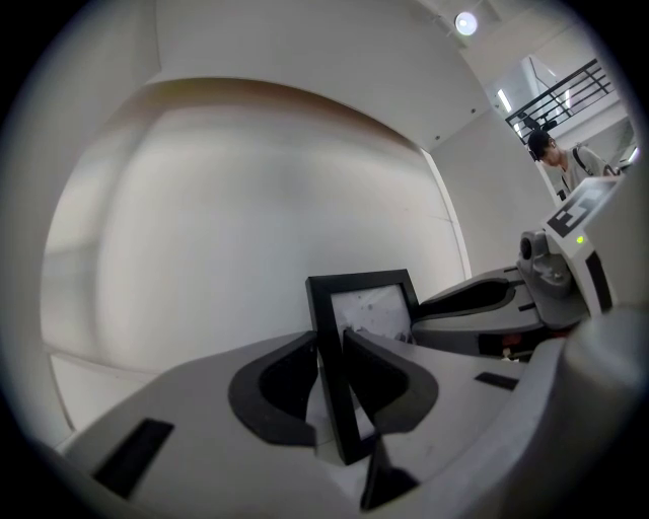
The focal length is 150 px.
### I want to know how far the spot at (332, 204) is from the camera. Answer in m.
Its depth is about 0.217 metres.

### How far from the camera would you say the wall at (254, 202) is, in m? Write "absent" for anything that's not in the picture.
It's roughly 0.176 metres from the lens.

